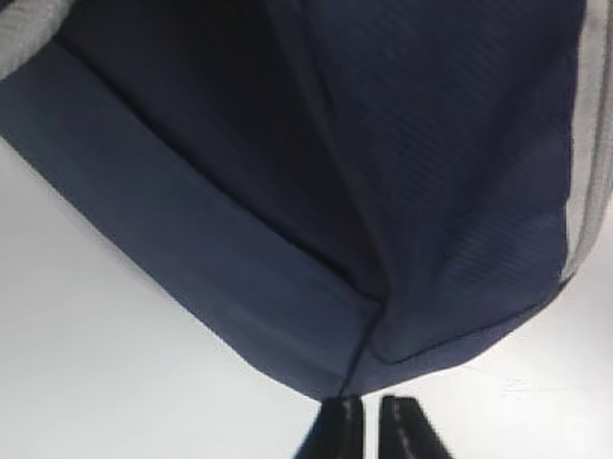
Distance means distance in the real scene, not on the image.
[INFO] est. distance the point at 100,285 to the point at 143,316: 2 cm.
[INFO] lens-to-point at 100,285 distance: 30 cm.
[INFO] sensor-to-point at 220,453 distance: 30 cm.
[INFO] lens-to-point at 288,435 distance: 30 cm.
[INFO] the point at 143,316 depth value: 30 cm.
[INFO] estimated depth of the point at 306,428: 31 cm.
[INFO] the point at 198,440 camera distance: 30 cm.
